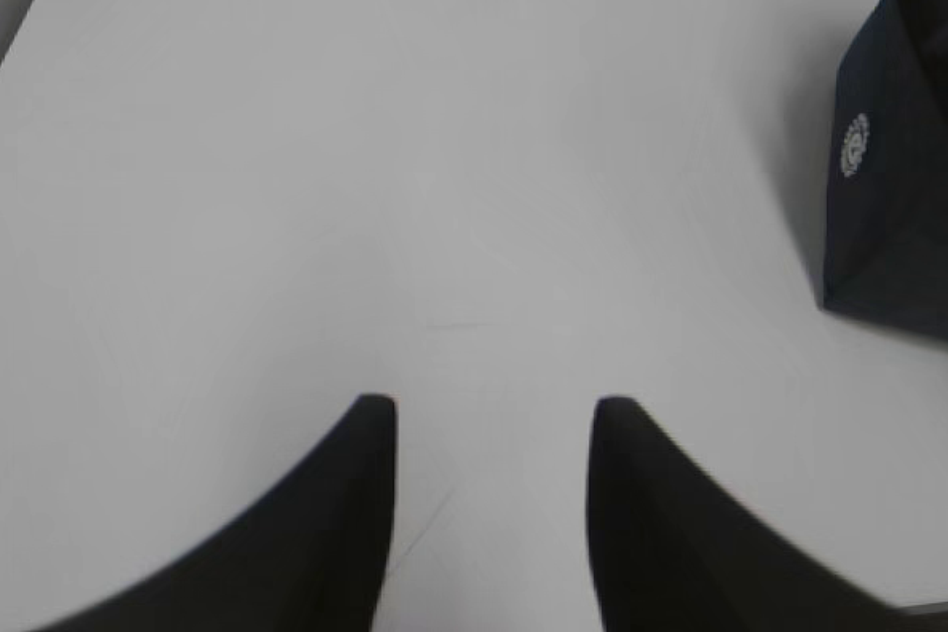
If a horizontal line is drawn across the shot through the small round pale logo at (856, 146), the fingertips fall below it.
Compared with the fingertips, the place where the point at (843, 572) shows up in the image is lower.
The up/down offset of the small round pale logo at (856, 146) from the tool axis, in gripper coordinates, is 3.6 centimetres down.
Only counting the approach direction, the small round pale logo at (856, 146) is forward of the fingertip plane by 30.6 centimetres.
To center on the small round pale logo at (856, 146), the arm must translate right.
